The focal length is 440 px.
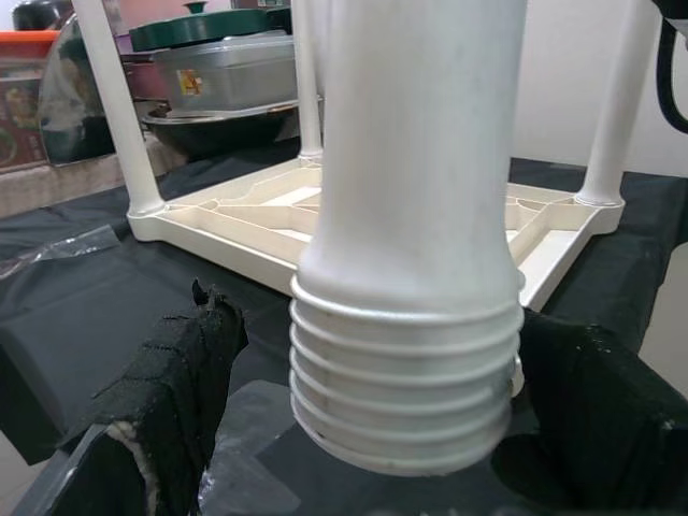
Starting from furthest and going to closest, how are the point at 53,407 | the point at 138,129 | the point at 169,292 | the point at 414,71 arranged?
1. the point at 138,129
2. the point at 169,292
3. the point at 53,407
4. the point at 414,71

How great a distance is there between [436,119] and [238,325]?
57mm

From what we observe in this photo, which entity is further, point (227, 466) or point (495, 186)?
point (227, 466)

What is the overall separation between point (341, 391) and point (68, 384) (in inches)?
14.78

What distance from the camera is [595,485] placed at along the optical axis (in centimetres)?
7.1

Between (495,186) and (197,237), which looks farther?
(197,237)

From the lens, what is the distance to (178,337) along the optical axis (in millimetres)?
75

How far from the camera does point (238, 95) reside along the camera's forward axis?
0.91 metres

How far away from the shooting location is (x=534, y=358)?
8.7 centimetres

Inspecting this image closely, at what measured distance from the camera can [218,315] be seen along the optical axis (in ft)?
0.28

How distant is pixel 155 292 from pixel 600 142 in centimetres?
56.0

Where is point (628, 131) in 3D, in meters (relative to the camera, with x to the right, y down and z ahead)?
(0.336, -0.151, 0.524)

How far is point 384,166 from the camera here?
7.6 cm

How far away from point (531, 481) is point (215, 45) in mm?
974

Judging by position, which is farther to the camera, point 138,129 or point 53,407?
point 138,129

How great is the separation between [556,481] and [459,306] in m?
0.04

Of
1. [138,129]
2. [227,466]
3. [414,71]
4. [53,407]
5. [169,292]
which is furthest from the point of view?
[138,129]

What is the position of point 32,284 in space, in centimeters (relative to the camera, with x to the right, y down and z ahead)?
(-37.8, 3.2, 52.2)

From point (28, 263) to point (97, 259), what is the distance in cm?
9.0

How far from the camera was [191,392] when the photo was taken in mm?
72

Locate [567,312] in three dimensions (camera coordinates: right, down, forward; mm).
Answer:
(199, 50, 398)

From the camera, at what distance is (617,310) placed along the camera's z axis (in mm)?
395

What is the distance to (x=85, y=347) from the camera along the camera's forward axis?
0.41 metres
